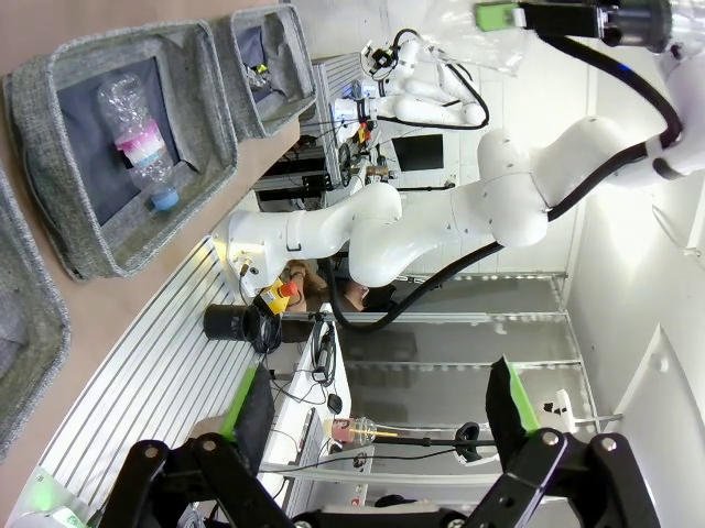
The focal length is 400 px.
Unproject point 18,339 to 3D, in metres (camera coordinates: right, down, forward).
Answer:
(-0.291, 0.059, 0.251)

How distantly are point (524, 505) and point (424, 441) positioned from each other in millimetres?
1450

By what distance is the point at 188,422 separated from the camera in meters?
0.732

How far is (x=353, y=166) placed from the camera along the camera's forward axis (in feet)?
7.234

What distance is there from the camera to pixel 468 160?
332.1cm

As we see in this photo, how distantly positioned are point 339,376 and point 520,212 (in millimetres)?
1074

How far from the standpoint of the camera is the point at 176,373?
0.711 meters

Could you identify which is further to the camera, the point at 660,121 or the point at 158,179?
the point at 660,121

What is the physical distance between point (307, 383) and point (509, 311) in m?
2.972

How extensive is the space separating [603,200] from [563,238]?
2.612 feet

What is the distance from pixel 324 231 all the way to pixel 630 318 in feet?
8.204

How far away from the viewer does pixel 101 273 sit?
32.0 cm

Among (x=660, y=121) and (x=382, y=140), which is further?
(x=382, y=140)

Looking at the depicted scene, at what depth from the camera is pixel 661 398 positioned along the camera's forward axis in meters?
1.806

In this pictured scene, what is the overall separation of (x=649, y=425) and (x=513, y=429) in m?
2.710

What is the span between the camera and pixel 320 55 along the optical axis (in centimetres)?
310.1

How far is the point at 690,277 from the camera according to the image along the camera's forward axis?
1.599m

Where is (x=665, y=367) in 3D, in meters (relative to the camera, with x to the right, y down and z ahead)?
(1.822, 0.572, 1.798)

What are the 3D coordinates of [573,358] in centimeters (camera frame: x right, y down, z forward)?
(188.7, 75.9, 306.9)

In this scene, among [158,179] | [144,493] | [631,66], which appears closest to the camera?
[144,493]

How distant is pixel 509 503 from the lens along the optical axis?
7.5cm

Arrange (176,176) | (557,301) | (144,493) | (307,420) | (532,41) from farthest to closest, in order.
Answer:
(557,301) > (532,41) > (307,420) > (176,176) > (144,493)
